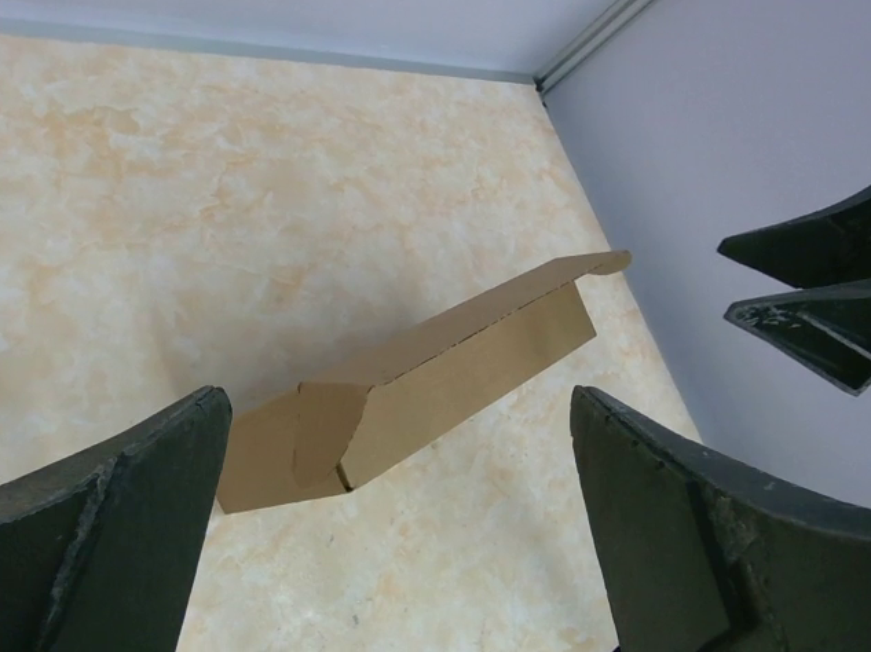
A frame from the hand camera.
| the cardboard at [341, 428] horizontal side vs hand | left |
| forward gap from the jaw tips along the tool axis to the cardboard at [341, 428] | 57 mm |
